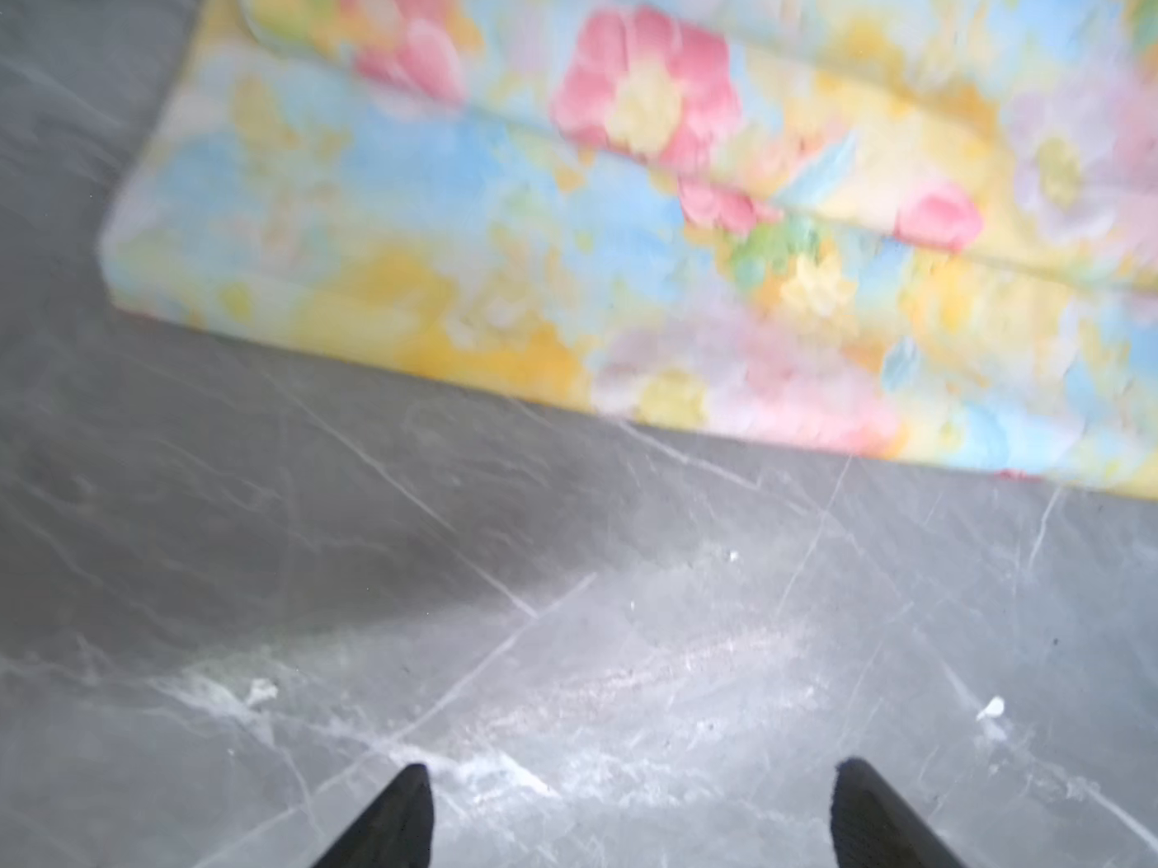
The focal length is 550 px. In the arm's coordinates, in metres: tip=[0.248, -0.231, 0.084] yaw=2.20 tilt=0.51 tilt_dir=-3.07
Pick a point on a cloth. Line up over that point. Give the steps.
Cloth: at (913, 227)
Spot straight below the gripper: (560, 650)
Offset right in the image ≈ 0.108 m
Offset up in the image ≈ 0.121 m
Image right, in the arm's axes = (cos(yaw), sin(yaw)) = (cos(2.20), sin(2.20)) = (-0.589, 0.808)
Image up, in the arm's axes = (-sin(yaw), cos(yaw)) = (-0.808, -0.589)
Move = offset right × image right + offset up × image up = 0.108 × (-0.589, 0.808) + 0.121 × (-0.808, -0.589) = (-0.161, 0.016) m
Target = tip + move = (0.248, -0.231) + (-0.161, 0.016) = (0.087, -0.215) m
Distance to move = √((-0.161)² + 0.016²) = 0.162 m
Lined up already (within 0.02 m)? 0.162 ≥ 0.02, so no
